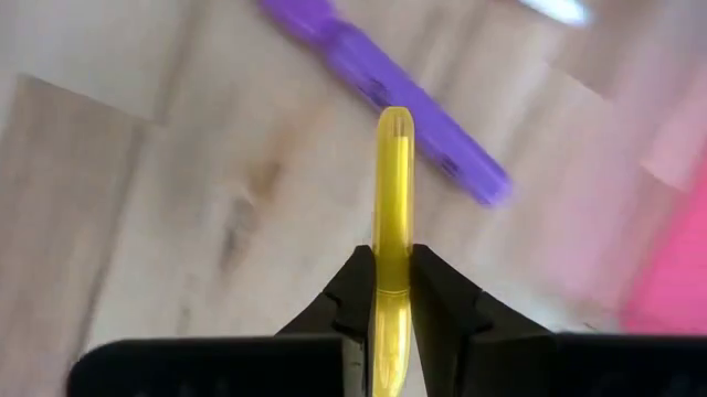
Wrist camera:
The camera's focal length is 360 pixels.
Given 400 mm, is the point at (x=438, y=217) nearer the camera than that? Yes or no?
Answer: yes
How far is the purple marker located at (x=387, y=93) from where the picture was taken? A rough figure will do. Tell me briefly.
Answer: I'd say 141 mm.
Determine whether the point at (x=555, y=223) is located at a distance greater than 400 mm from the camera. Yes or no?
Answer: no
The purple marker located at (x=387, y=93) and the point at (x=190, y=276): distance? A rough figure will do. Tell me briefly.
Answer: Just about 107 mm.
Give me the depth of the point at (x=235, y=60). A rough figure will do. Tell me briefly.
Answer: The point at (x=235, y=60) sits about 128 mm away.
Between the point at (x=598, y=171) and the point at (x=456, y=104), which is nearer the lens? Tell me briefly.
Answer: The point at (x=456, y=104), by the look of it.
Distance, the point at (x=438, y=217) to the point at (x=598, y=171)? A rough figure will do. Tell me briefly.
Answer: approx 93 mm
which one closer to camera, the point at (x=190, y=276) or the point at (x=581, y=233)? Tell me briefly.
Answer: The point at (x=190, y=276) sits closer.
